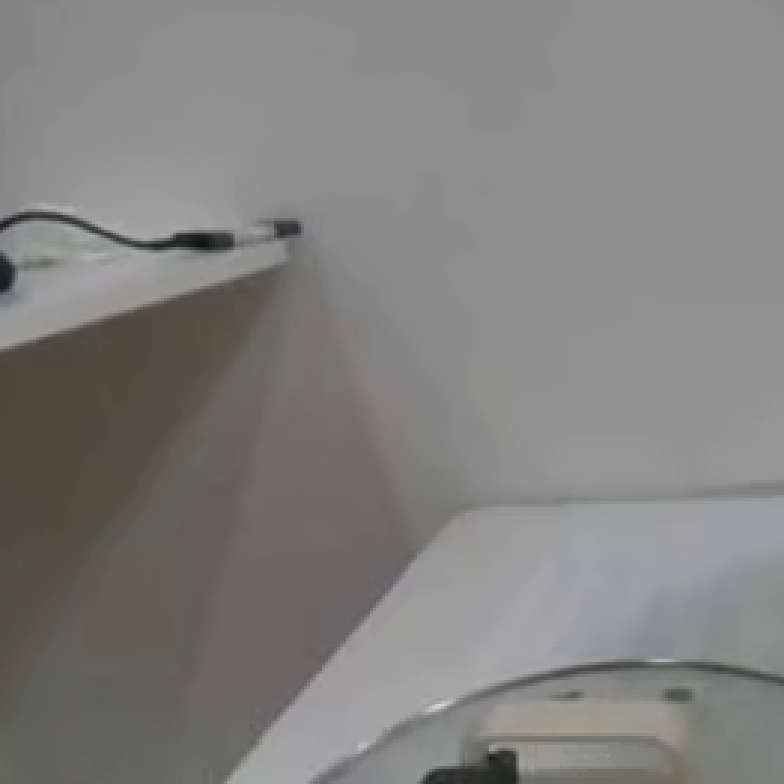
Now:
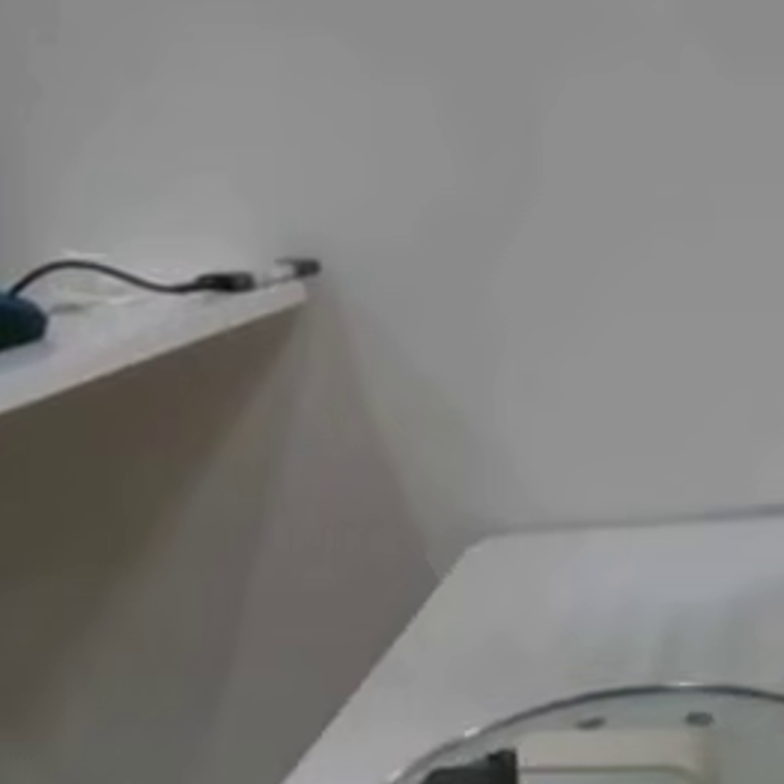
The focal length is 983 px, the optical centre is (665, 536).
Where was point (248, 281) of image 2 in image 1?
[227, 240]
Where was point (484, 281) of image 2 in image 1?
[470, 247]
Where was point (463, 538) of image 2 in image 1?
[444, 510]
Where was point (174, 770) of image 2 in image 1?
[146, 741]
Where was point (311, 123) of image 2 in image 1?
[295, 79]
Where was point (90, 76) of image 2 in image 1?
[67, 23]
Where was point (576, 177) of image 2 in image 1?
[566, 142]
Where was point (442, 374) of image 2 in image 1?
[425, 341]
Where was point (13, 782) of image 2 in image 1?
out of view
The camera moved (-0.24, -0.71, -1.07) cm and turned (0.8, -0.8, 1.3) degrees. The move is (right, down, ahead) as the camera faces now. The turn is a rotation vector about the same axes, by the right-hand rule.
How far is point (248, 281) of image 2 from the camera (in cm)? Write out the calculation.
Match in image 1: (227, 240)
Lens distortion: small
With the camera's turn undone = (227, 240) rotated by (-0.8, 0.8, -1.3) degrees = (239, 266)
Parallax in y = 266 - 281 = -15 px
Pixels from centre = 266 - 536 = -270 px
Depth = (focal length * move down - pixels from centre * move ahead) / parallax = (983 * (-0.71) - (-270) * (-1.07)) / (-15) = (-697.93 - 288.9) / (-15) = -986.83 / (-15) = 65.8 cm
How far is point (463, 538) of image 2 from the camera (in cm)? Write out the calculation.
Match in image 1: (444, 510)
Lens distortion: small
With the camera's turn undone = (444, 510) rotated by (-0.8, 0.8, -1.3) degrees = (458, 529)
Parallax in y = 529 - 538 = -9 px, too small to triangulate
Depth: about 76.2 cm
